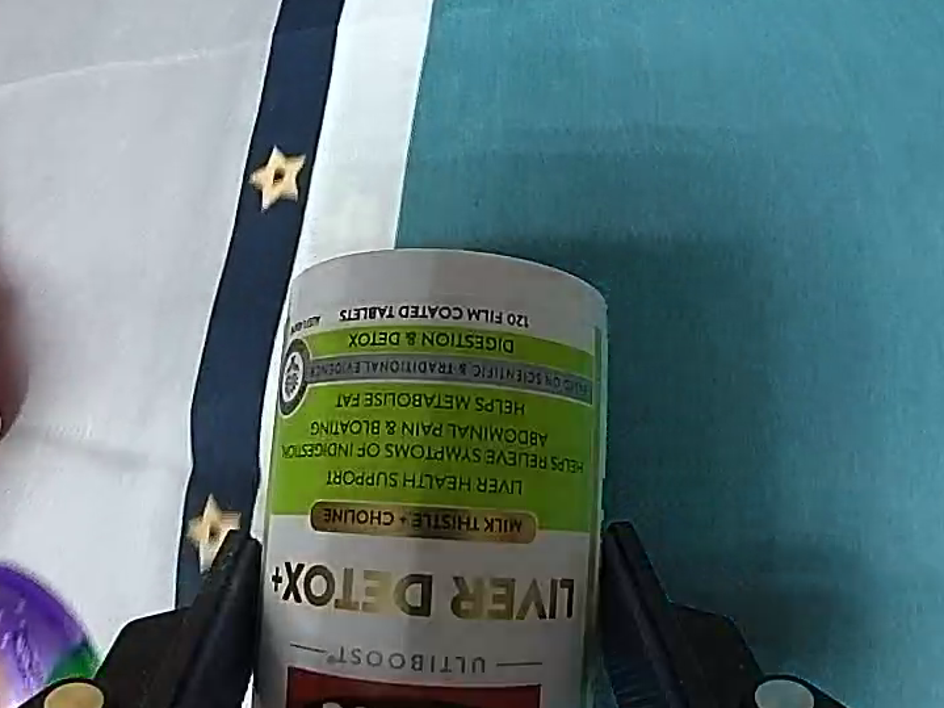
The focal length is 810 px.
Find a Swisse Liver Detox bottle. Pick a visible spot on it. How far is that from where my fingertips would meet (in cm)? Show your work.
Where the fingertips would meet: at (437, 571), depth ≈ 12.9 cm
Swisse Liver Detox bottle: at (431, 566), depth ≈ 9.2 cm
Forward = object depth - fingertip depth = 9.2 - 12.9 = -3.7 cm
Right of the fingertips ≈ -0.1 cm
Down from the fingertips ≈ -1.1 cm
Straight-line distance = √(forward² + right² + down²) = √((-3.7)² + (-0.1)² + (-1.1)²) = 3.9 cm
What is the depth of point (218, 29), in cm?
21.9
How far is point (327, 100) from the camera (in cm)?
19.8
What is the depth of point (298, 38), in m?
0.207
